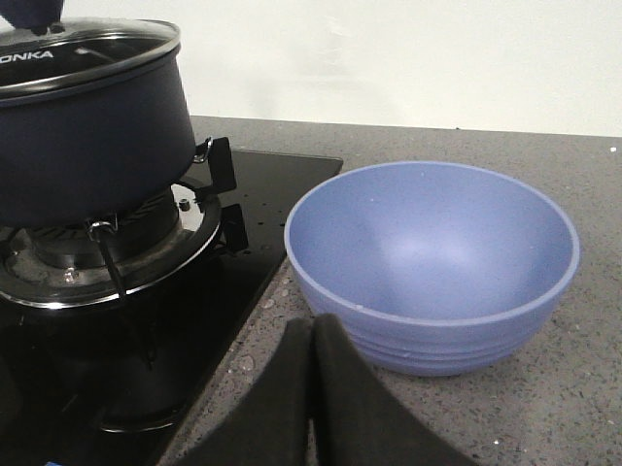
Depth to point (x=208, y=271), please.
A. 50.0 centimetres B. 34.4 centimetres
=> B. 34.4 centimetres
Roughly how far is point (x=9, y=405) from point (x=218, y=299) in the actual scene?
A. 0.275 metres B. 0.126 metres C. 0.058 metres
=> B. 0.126 metres
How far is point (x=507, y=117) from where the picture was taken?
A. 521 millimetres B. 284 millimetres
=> A. 521 millimetres
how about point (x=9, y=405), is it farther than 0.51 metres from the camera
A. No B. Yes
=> A. No
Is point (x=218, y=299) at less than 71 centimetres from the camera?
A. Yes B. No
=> A. Yes
